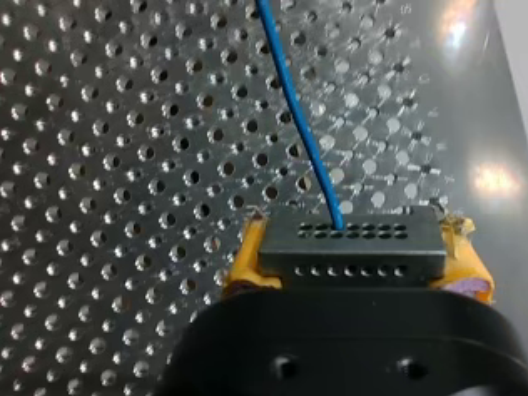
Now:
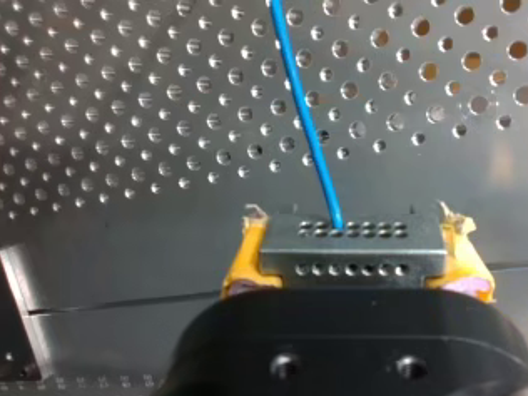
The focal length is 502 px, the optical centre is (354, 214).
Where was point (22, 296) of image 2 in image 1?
out of view
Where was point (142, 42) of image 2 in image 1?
out of view
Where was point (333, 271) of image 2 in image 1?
moved
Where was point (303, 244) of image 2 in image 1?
moved
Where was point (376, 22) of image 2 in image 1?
out of view
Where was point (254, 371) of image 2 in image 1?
on the gripper
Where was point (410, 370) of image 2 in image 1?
on the gripper
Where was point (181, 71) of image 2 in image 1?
out of view
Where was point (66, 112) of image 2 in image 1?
out of view
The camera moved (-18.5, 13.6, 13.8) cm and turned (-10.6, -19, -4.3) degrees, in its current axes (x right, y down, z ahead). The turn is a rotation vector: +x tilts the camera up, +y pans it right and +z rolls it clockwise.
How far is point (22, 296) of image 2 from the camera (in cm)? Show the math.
Same point in image 1: out of view, so can't triangulate
Depth ≈ 37.5 cm
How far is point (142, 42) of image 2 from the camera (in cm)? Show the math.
Same point in image 1: out of view, so can't triangulate
Depth ≈ 30.3 cm
